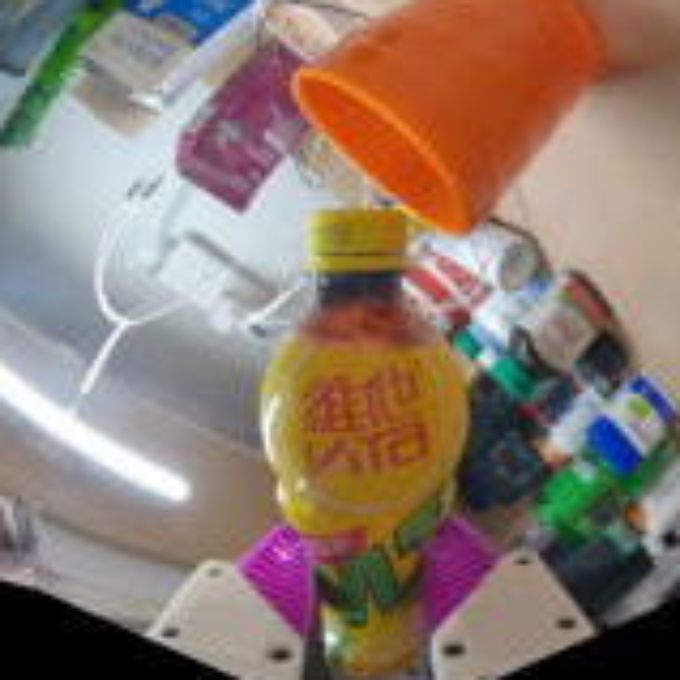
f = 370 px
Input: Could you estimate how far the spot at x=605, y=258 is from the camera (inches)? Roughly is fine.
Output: Roughly 8 in
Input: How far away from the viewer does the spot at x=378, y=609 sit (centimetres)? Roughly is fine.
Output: Roughly 9 cm
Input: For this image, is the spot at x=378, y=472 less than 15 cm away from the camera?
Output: Yes
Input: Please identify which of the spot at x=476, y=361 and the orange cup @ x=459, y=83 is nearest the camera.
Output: The orange cup @ x=459, y=83
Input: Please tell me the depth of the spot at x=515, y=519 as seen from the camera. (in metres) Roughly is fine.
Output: Roughly 0.62 m
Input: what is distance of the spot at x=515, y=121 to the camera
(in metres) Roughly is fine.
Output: Roughly 0.08 m
